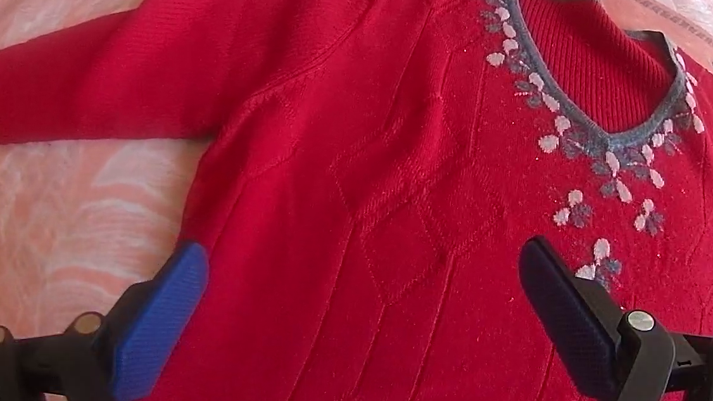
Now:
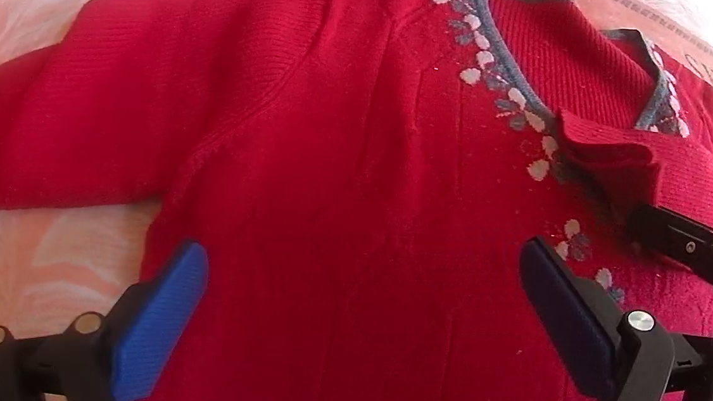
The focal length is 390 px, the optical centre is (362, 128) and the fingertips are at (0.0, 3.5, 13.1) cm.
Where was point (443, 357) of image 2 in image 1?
[441, 292]
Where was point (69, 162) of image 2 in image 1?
[138, 103]
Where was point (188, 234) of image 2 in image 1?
[234, 164]
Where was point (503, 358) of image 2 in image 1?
[496, 302]
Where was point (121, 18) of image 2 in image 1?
out of view
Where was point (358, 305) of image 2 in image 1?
[372, 236]
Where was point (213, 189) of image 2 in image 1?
[261, 128]
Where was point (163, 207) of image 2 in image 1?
[216, 142]
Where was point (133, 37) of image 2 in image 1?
[202, 7]
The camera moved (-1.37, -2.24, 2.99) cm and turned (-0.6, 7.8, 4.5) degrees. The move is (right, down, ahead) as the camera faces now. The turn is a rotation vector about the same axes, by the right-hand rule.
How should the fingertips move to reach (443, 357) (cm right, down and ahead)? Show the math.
Match in image 1: (441, 292)
Lens distortion: too large to triangulate
Depth by eye: about 13.3 cm
Right of the camera: about 3.2 cm
Down from the camera: about 9.1 cm
Offset = (right, down, depth) - fingertips = (3.2, 9.1, 13.3) - (0.0, 3.5, 13.1) = (3.2, 5.6, 0.2) cm
If I closed now, would that point be between the fingertips? no
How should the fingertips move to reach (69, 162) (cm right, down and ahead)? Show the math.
Match in image 1: (138, 103)
Lens distortion: too large to triangulate
Depth by eye: about 15.3 cm
Right of the camera: about -14.6 cm
Down from the camera: about 1.7 cm
Offset = (right, down, depth) - fingertips = (-14.6, 1.7, 15.3) - (0.0, 3.5, 13.1) = (-14.6, -1.8, 2.2) cm
If I closed now, would that point be between the fingertips? no
